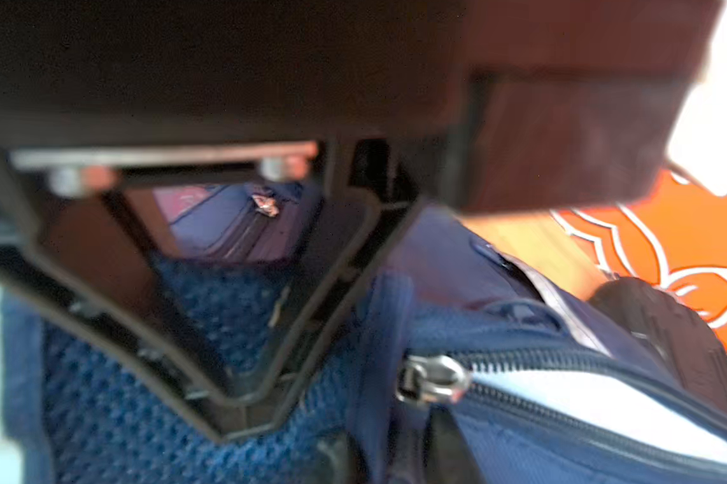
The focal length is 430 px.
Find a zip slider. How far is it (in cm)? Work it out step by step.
Location: (433, 380)
Endpoints: (397, 381), (471, 380)
Span in the image = sqrt((471 - 397)^2 + (381 - 380)^2) = 74 px
Actual span ≈ 1.8 cm
Distance = focal length * actual span / span in the image = 430 * 1.8 / 74 = 10.5 cm
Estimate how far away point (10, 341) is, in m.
0.080
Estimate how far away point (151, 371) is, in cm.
7.6
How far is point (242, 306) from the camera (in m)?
0.088
